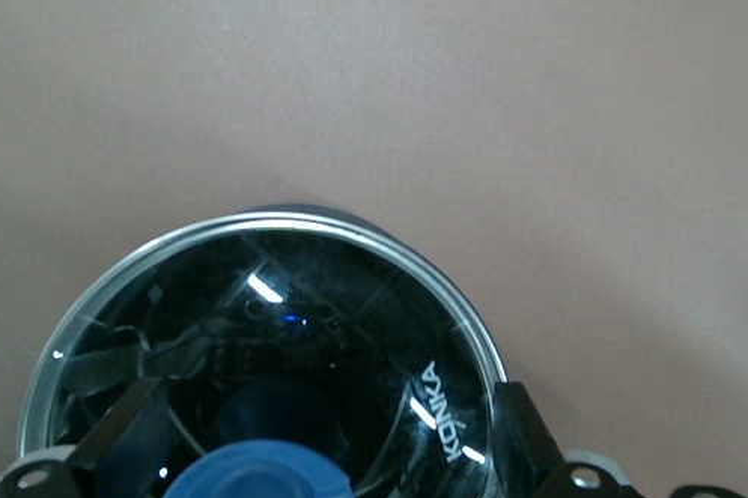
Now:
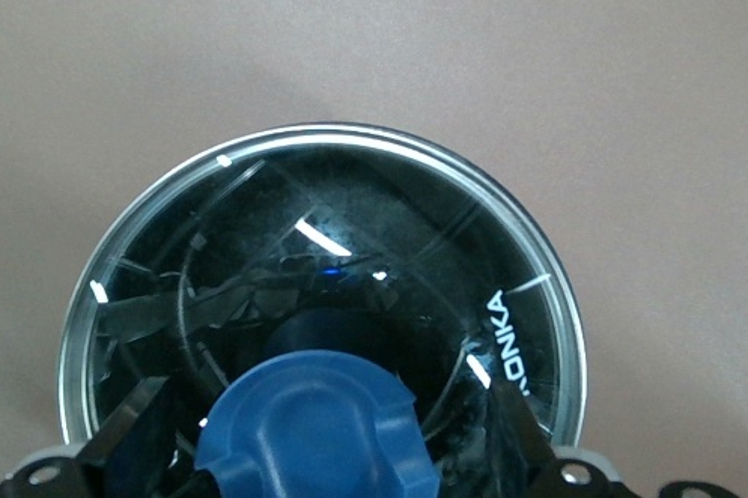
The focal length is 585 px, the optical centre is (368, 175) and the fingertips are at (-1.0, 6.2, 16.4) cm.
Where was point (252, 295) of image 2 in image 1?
[209, 347]
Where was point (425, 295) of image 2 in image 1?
[365, 353]
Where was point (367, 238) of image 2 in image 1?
[312, 293]
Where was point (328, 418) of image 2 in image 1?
[272, 496]
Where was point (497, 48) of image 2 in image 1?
[436, 112]
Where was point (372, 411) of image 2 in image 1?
[312, 492]
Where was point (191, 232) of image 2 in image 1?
[149, 285]
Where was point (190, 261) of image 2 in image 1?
[150, 317]
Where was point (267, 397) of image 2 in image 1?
[214, 483]
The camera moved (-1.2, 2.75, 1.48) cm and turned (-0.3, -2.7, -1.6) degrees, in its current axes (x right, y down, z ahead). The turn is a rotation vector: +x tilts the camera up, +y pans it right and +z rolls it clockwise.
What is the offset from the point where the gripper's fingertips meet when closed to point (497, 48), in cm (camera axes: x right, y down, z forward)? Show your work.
Same point in image 1: (436, 112)
Lens distortion: small
Without the rotation = (436, 112) rotated by (0.3, 2.7, 1.6) degrees = (466, 111)
Parallax in y = 111 - 48 = 63 px
Pixels from centre = 111 - 175 = -64 px
Depth = (focal length * move down - pixels from centre * move ahead) / parallax = (585 * 2.75 - (-64) * 1.48) / 63 = (1608.75 - (-94.72)) / 63 = 1703.47 / 63 = 27.0 cm
Right of the camera = (x - centre x) * depth / focal length = (497 - 368) * 27.0 / 585 = 6.0 cm
Down from the camera = (y - centre y) * depth / focal length = (48 - 175) * 27.0 / 585 = -5.9 cm
Offset = (right, down, depth) - fingertips = (6.0, -5.9, 27.0) - (-1.0, 6.2, 16.4) = (7.0, -12.1, 10.6) cm
Between the fingers? no
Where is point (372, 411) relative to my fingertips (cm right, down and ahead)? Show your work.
Same point in image 1: (312, 492)
Lens distortion: small
Without the rotation = (312, 492) rotated by (0.3, 2.7, 1.6) degrees = (331, 486)
Parallax in y = 486 - 411 = 75 px
Pixels from centre = 486 - 175 = 311 px
Depth = (focal length * move down - pixels from centre * move ahead) / parallax = (585 * 2.75 - 311 * 1.48) / 75 = (1608.75 - 460.28) / 75 = 1148.47 / 75 = 15.3 cm
Right of the camera = (x - centre x) * depth / focal length = (372 - 368) * 15.3 / 585 = 0.1 cm
Down from the camera = (y - centre y) * depth / focal length = (411 - 175) * 15.3 / 585 = 6.2 cm
Offset = (right, down, depth) - fingertips = (0.1, 6.2, 15.3) - (-1.0, 6.2, 16.4) = (1.1, 0.0, -1.1) cm
Between the fingers? yes
